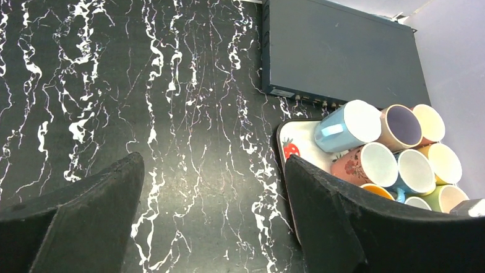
**Question:** Which side of centre, left or right, is the only one the mug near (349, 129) is absent from?
**Answer:** Left

**Question:** If you pull the handle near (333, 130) toward the centre of the photo, on which side of it are you, right or left?
**Answer:** Left

**Question:** Splitting the image down the middle, would the right piece hold less or more of the mug than the left piece?
**Answer:** More

